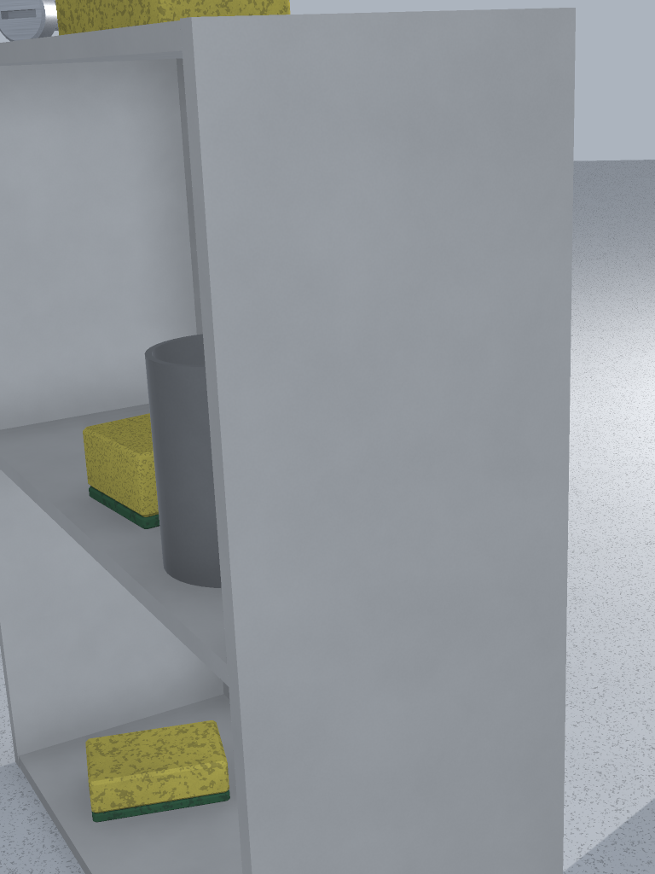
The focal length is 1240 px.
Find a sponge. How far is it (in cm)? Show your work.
Position in the image: (156, 771)
Edges: (89, 781), (226, 759)
Span in pixels = sqrt((226 - 89)**2 + (781 - 759)**2) = 139 px
Real span ~ 8.6 cm
Depth = focal length * real span / span in pixels = 1240 * 8.6 / 139 = 76.7 cm
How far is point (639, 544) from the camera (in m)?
1.20
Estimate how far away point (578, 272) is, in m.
2.66
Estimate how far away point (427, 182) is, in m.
0.45
